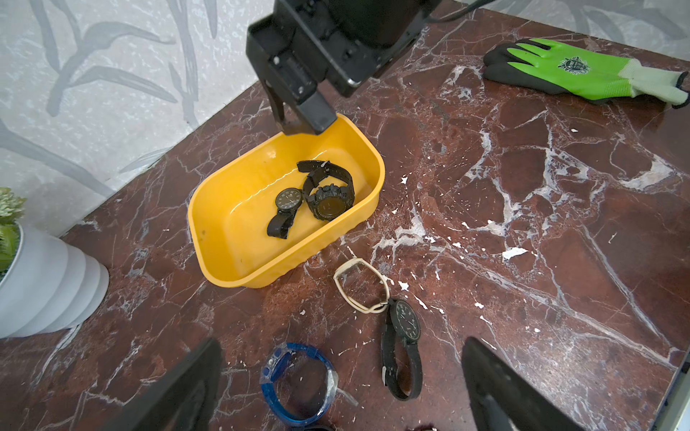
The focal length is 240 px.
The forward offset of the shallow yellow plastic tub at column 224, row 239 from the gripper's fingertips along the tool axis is 23.6 cm.
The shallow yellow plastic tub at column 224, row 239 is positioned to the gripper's left.
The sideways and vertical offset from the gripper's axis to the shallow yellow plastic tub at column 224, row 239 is 17.3 cm left and 10.1 cm down.
